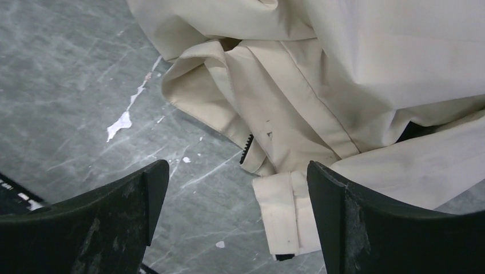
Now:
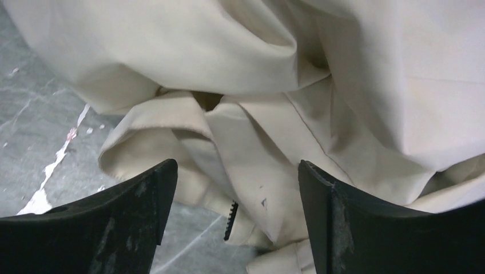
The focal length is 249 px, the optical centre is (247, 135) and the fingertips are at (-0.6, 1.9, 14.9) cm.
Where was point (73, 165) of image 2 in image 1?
[147, 97]
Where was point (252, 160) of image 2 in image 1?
[259, 95]
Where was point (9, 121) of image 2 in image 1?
[114, 64]
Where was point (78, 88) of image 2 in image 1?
[154, 38]
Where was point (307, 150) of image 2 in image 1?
[302, 91]
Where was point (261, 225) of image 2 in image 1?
[266, 152]
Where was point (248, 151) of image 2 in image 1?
[256, 86]
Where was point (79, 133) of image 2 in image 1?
[153, 76]
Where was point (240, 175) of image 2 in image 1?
[250, 106]
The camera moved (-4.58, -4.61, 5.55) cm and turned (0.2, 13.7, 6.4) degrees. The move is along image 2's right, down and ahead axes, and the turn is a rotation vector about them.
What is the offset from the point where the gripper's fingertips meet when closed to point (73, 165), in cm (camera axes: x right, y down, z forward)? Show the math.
Match in image 1: (147, 97)
Lens distortion: small
With the camera's turn undone = (147, 97) rotated by (-0.2, -13.7, -6.4) degrees = (65, 109)
Parallax in y = 109 − 165 = -56 px
Pixels from centre = 109 − 135 = -26 px
Depth = (focal length × move down − pixels from centre × move ahead) / parallax = (249 × (-4.61) − (-26) × 5.55) / (-56) = (-1147.89 − (-144.3)) / (-56) = -1003.59 / (-56) = 17.9 cm
Right of the camera = (x − centre x) × depth / focal length = (73 − 247) × 17.9 / 249 = -12.5 cm
Down from the camera = (y − centre y) × depth / focal length = (165 − 135) × 17.9 / 249 = 2.2 cm
From the fingertips = (right, down, depth) − fingertips = (-12.5, 2.2, 17.9) − (-0.6, 1.9, 14.9) = (-11.9, 0.3, 3.0) cm
Between the fingers? no
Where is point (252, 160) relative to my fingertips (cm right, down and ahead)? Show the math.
Match in image 1: (259, 95)
Lens distortion: small
With the camera's turn undone = (259, 95) rotated by (-0.2, -13.7, -6.4) degrees = (194, 97)
Parallax in y = 97 − 160 = -63 px
Pixels from centre = 97 − 135 = -38 px
Depth = (focal length × move down − pixels from centre × move ahead) / parallax = (249 × (-4.61) − (-38) × 5.55) / (-63) = (-1147.89 − (-210.9)) / (-63) = -936.99 / (-63) = 14.9 cm
Right of the camera = (x − centre x) × depth / focal length = (252 − 247) × 14.9 / 249 = 0.3 cm
Down from the camera = (y − centre y) × depth / focal length = (160 − 135) × 14.9 / 249 = 1.5 cm
From the fingertips = (right, down, depth) − fingertips = (0.3, 1.5, 14.9) − (-0.6, 1.9, 14.9) = (0.9, -0.4, 0.0) cm
Between the fingers? yes
